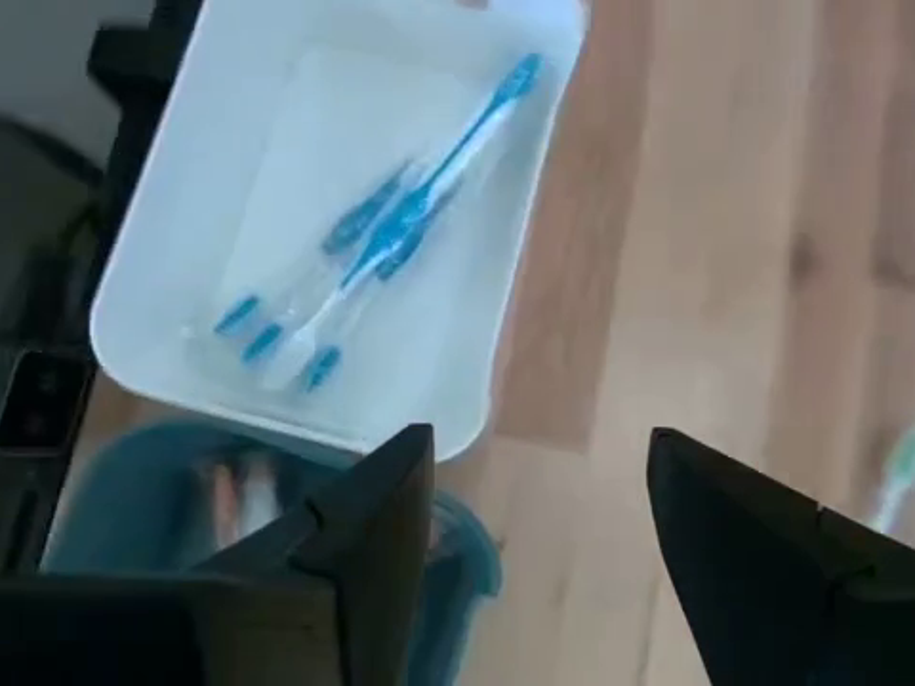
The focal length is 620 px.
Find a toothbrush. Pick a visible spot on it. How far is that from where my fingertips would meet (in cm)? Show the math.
Where the fingertips would meet: pixel (543, 452), depth ~ 10.9 cm
Toothbrush: pixel (414, 212), depth ~ 26.6 cm
Forward = object depth - fingertip depth = 26.6 - 10.9 = 15.7 cm
Right of the fingertips ~ -4.0 cm
Down from the fingertips ~ -7.6 cm
Distance = sqrt(forward**2 + right**2 + down**2) = sqrt(15.7**2 + (-4.0)**2 + (-7.6)**2) = 17.9 cm
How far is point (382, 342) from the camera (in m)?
0.29
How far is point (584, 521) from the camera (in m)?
0.28
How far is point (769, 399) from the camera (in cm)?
30.1
